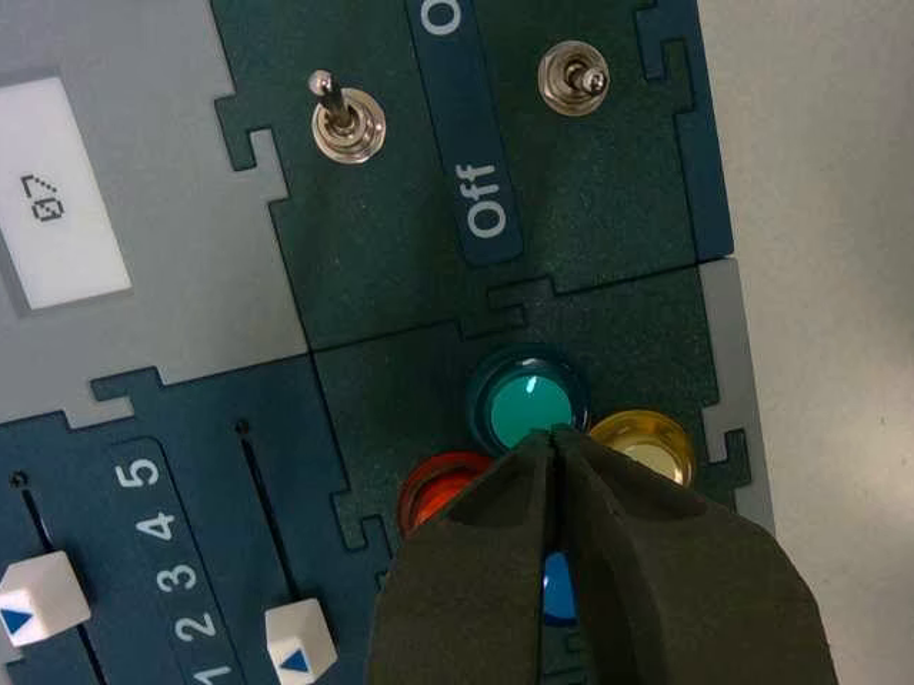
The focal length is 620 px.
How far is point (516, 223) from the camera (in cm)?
14.9
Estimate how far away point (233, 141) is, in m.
0.14
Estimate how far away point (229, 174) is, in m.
0.14
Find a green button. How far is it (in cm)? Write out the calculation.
Location: (530, 403)
Opposite edges: (490, 421), (564, 391)
Span in pixels = sqrt((564 - 490)^2 + (421 - 391)^2) = 80 px
Physical span ≈ 1.9 cm
Distance from the camera = focal length * physical span / span in pixels = 620 * 1.9 / 80 = 14.7 cm
